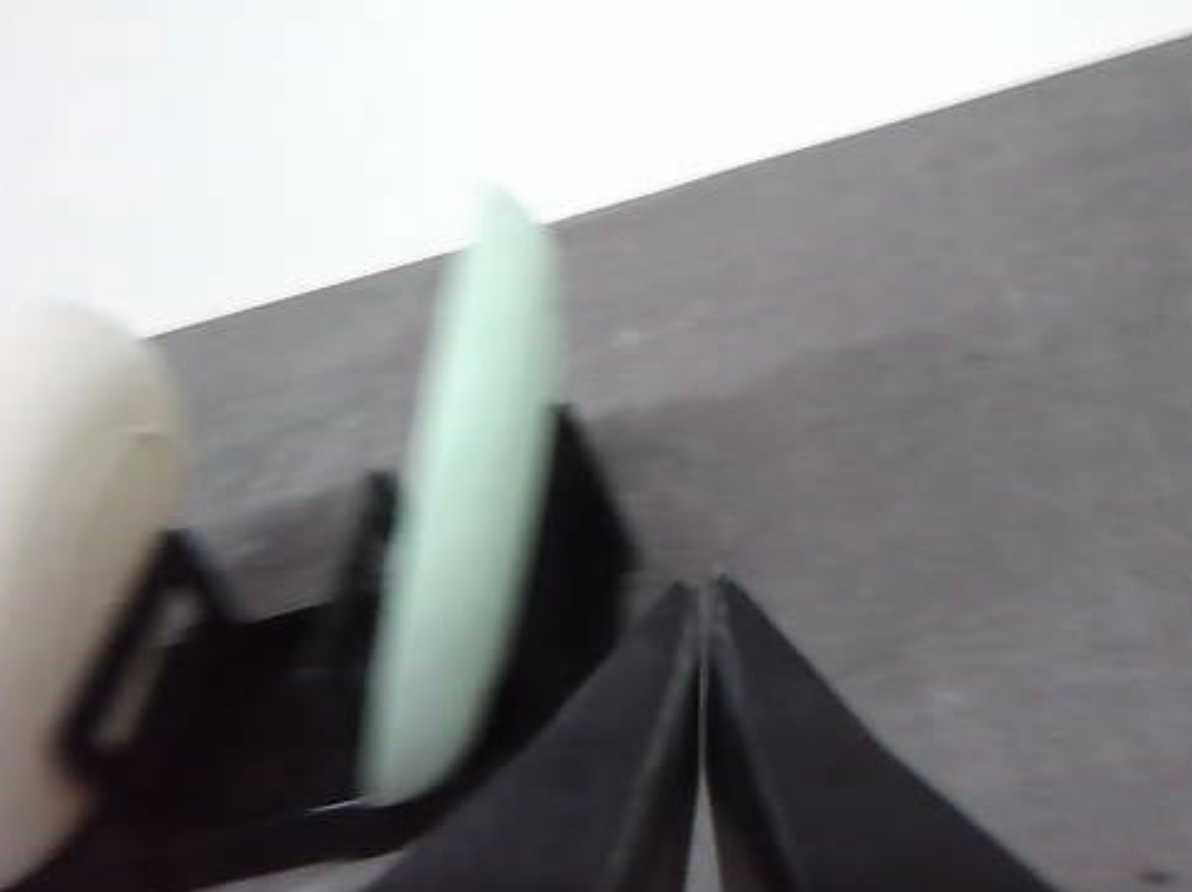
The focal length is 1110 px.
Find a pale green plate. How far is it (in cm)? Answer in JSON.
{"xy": [463, 529], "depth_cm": 27.5}
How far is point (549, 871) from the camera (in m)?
0.070
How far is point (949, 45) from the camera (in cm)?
69.7
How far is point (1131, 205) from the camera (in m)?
0.558
